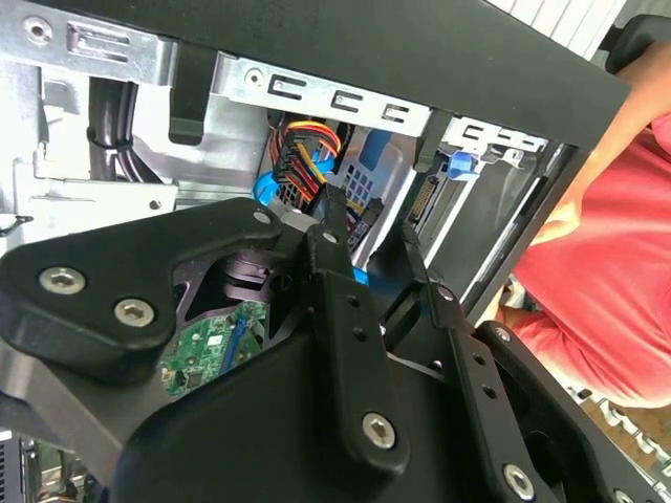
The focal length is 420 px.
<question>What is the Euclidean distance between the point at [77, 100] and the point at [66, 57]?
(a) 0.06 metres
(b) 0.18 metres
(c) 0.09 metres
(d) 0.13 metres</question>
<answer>b</answer>
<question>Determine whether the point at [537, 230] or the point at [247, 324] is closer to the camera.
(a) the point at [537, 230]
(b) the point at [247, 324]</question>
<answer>a</answer>
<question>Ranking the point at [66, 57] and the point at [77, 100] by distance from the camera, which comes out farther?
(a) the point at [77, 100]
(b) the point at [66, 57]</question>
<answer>a</answer>
